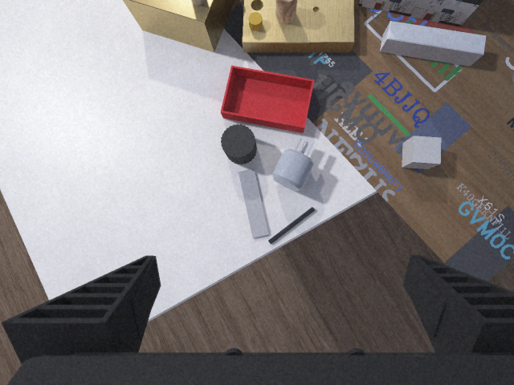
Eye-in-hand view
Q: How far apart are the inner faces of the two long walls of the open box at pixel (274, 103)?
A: 4.7 cm.
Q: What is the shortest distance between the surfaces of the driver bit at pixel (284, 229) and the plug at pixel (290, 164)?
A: 2.1 cm.
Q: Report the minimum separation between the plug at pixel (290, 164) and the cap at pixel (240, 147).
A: 2.6 cm.
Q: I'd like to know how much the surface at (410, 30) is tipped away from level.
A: 0 deg.
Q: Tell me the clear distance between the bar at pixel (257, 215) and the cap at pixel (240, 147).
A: 0.7 cm.
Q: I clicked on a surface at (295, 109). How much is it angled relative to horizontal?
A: 0 deg.
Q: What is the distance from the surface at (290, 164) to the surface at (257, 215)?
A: 6.5 cm.
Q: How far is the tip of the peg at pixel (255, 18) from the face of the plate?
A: 1.0 cm.
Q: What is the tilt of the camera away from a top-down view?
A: 8 deg.
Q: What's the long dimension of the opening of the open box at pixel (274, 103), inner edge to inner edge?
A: 8.2 cm.
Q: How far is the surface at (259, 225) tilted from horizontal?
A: 0 deg.
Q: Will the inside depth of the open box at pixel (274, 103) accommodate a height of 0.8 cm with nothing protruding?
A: Yep.
